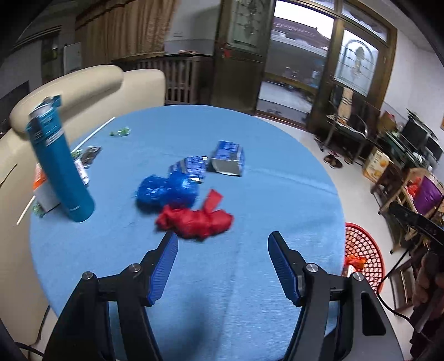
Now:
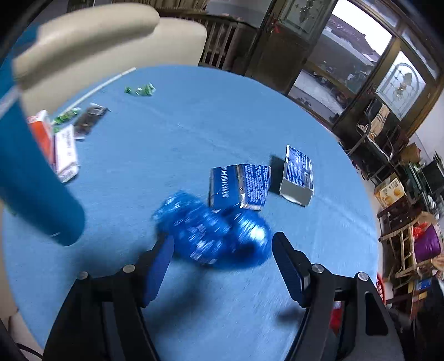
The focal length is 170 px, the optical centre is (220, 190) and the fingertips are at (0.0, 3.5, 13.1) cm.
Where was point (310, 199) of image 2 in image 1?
[242, 169]
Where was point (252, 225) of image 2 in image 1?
[184, 180]
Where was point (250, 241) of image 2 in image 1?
[182, 188]
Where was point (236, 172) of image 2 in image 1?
[182, 164]
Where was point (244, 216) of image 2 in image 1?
[180, 177]
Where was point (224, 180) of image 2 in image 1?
[175, 170]
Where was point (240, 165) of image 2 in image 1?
[184, 159]
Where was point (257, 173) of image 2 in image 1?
[196, 160]
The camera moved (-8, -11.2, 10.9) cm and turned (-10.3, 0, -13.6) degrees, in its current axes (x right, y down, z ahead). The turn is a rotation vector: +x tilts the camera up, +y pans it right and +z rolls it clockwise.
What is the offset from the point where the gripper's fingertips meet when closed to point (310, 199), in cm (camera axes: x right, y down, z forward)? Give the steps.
Match in image 1: (242, 169)
Lens distortion: too large to triangulate
Depth: about 24.2 cm
Right of the camera: about 14.1 cm
Down from the camera: about 1.4 cm
From the fingertips = (right, down, depth) - fingertips = (14.1, 1.4, 24.2) - (0.0, 3.5, 13.1) = (14.1, -2.1, 11.1) cm
Would the fingertips close on that exact spot? no
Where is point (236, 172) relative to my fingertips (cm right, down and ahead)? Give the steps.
Match in image 1: (182, 164)
Lens distortion: small
With the camera's turn undone = (182, 164) rotated by (10.3, 0, 13.6) degrees = (191, 123)
Shift in y = 123 - 172 = -49 px
Pixels from centre = 123 - 190 = -67 px
Depth = (focal length * move down - pixels from centre * move ahead) / shift = (170 * (-11.2) - (-67) * 10.9) / (-49) = (-1904 - (-730.3)) / (-49) = -1173.7 / (-49) = 24.0 cm
Right of the camera: about 2.1 cm
Down from the camera: about -2.6 cm
From the fingertips = (right, down, depth) - fingertips = (2.1, -2.6, 24.0) - (0.0, 3.5, 13.1) = (2.1, -6.1, 10.9) cm
Would the fingertips close on that exact spot? no
